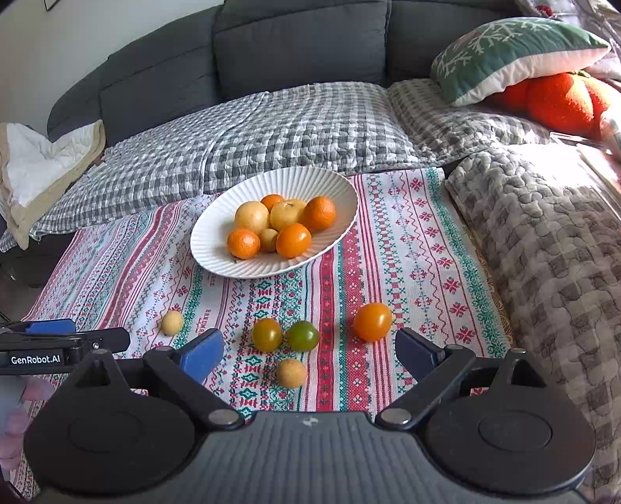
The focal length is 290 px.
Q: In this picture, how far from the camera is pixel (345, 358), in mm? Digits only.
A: 234
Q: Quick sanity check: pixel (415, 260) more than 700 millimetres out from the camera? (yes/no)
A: No
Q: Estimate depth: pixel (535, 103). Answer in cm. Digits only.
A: 35.4
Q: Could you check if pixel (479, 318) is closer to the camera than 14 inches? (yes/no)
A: Yes
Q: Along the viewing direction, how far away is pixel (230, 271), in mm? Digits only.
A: 295
